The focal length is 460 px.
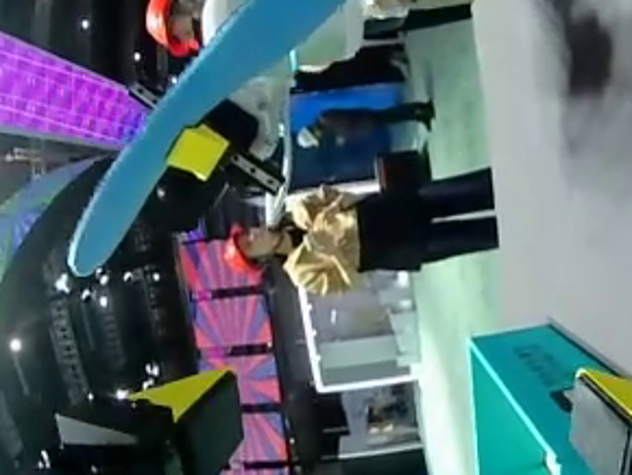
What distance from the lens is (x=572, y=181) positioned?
537mm

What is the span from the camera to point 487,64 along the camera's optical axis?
820mm

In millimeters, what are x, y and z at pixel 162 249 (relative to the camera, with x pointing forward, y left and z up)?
(6860, 2389, -200)

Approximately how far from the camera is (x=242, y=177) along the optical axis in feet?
1.077

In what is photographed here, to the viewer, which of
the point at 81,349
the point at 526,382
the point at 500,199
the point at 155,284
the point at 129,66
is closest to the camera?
the point at 526,382

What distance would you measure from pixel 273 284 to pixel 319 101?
9.300 ft

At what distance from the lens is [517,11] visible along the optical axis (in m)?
0.620

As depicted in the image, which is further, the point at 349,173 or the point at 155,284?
the point at 155,284

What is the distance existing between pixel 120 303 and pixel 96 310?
1.573 feet

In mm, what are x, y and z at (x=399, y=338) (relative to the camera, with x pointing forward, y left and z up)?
(6909, -1248, -1565)

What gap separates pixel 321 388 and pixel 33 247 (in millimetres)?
4500

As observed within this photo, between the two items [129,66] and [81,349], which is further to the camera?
[129,66]

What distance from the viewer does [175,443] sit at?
0.077 meters

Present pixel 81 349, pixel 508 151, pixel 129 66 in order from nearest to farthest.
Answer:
pixel 508 151 → pixel 81 349 → pixel 129 66

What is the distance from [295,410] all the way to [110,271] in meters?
3.391

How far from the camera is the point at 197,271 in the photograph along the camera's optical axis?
6892 mm

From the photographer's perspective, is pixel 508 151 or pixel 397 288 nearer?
pixel 508 151

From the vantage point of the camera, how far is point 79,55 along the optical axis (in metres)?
5.118

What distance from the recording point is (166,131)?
20.9 cm

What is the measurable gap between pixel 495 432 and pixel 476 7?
2.729 ft

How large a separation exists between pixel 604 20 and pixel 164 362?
7315 millimetres

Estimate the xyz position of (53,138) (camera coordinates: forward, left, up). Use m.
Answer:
(5.013, 3.359, 1.133)

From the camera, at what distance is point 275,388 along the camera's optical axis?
684.7 centimetres
